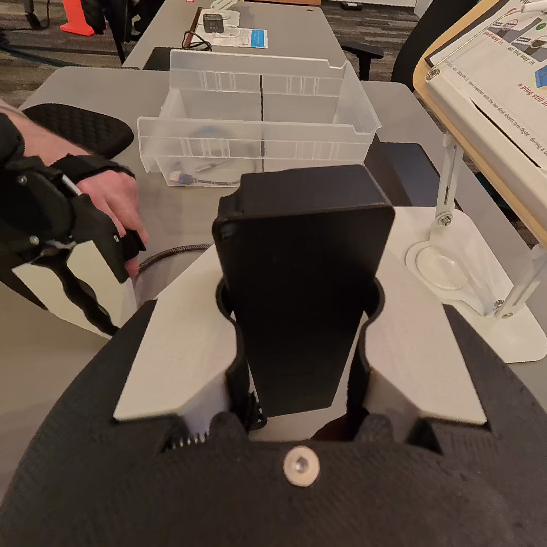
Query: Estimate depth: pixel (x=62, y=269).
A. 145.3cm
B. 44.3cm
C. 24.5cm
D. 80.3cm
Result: C.
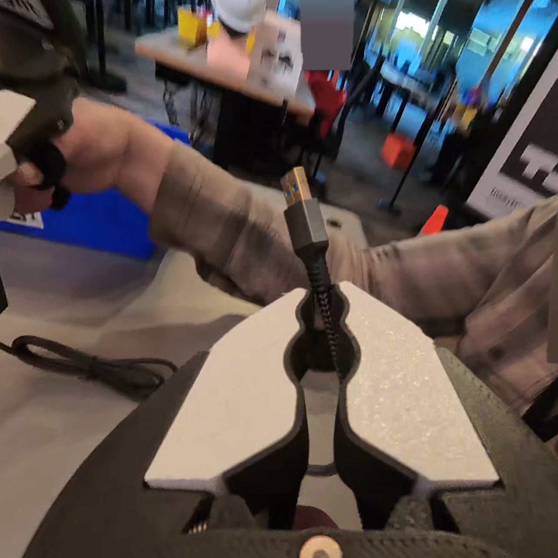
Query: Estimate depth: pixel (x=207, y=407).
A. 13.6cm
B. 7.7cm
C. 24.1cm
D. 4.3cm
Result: B.
